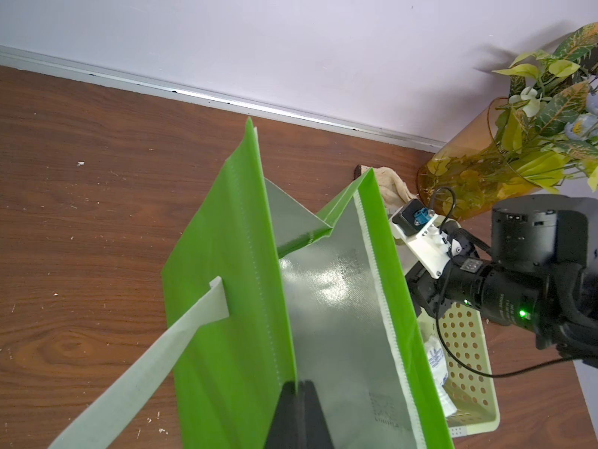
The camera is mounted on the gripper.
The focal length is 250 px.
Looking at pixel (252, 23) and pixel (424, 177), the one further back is pixel (424, 177).
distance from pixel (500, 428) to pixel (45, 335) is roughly 717 millimeters
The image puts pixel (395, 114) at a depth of 563 millimeters.
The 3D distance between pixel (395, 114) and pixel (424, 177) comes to 141 millimeters.
